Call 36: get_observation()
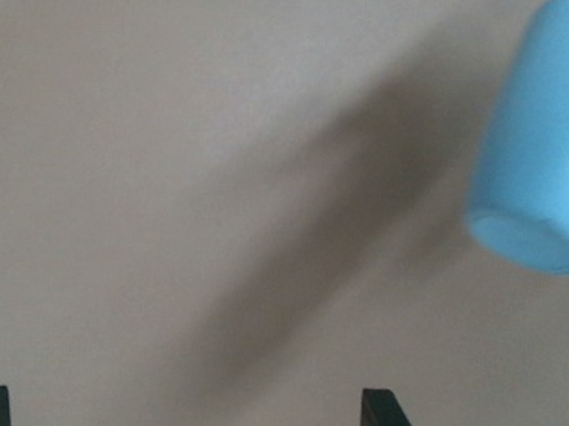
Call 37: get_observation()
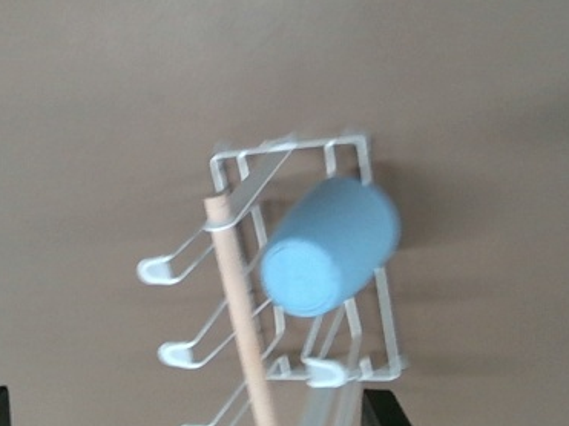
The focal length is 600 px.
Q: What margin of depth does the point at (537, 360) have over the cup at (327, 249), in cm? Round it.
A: roughly 17 centimeters
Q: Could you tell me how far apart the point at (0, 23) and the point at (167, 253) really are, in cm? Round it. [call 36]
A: roughly 28 centimeters
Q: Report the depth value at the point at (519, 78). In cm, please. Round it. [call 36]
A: roughly 24 centimeters
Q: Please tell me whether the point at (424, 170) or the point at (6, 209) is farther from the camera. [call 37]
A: the point at (6, 209)
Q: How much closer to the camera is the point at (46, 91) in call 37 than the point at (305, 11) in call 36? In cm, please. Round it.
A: 9 centimeters
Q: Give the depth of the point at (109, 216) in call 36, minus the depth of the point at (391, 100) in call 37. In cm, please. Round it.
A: 8 centimeters
